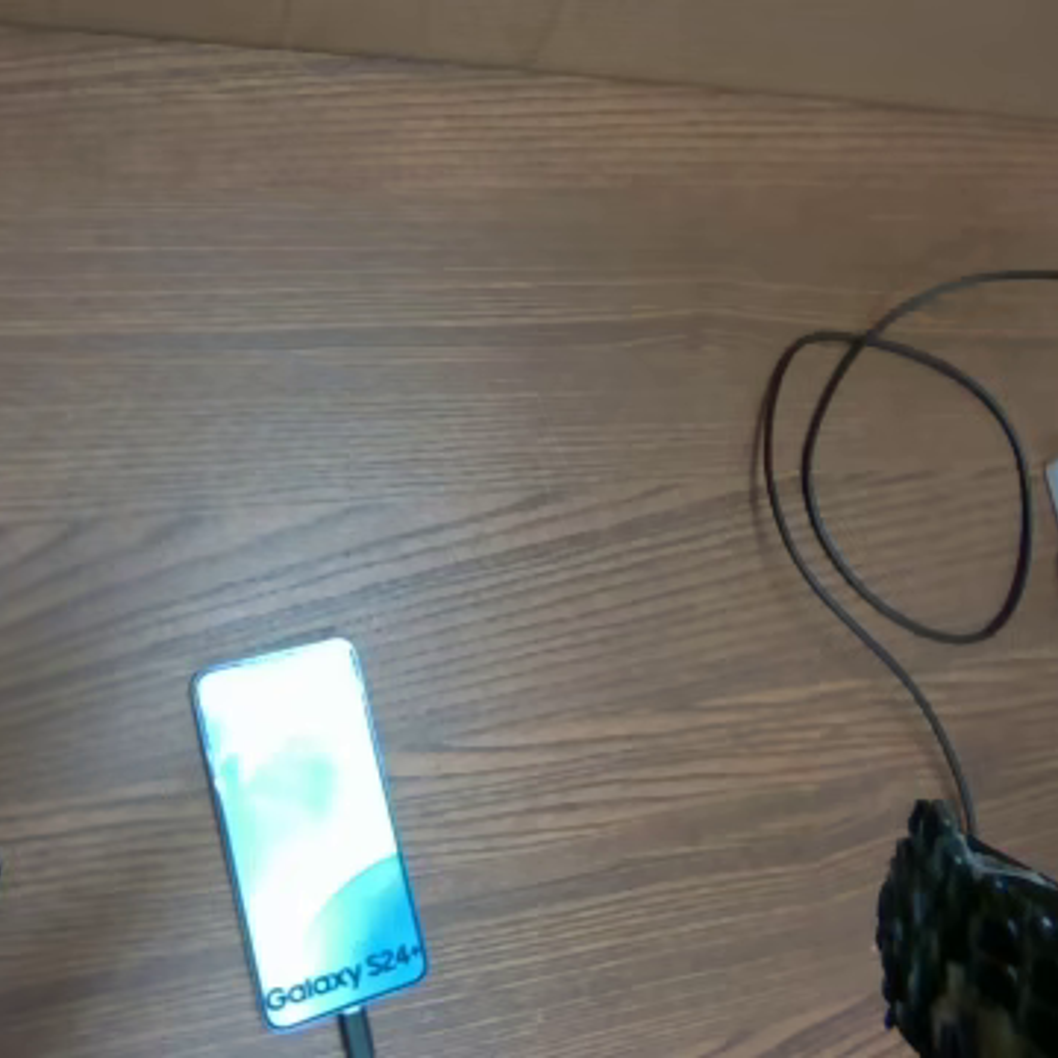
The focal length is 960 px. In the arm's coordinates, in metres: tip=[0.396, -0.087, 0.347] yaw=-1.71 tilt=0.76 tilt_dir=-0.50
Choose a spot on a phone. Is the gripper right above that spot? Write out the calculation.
Phone: at (283, 715)
Where the gripper would land: (184, 790)
Offset right in the image ≈ 0.041 m
Offset up in the image ≈ 0.034 m
Image right, in the arm's axes = (cos(yaw), sin(yaw)) = (cos(-1.71), sin(-1.71)) = (-0.139, -0.990)
Image up, in the arm's axes = (-sin(yaw), cos(yaw)) = (0.990, -0.139)
Move = offset right × image right + offset up × image up = 0.041 × (-0.139, -0.990) + 0.034 × (0.990, -0.139) = (0.028, -0.045) m
Goal = tip + move = (0.396, -0.087) + (0.028, -0.045) = (0.424, -0.132) m
Distance to move = √(0.028² + (-0.045)²) = 0.053 m
Lined up (within 0.02 m)? 0.053 ≥ 0.02, so no
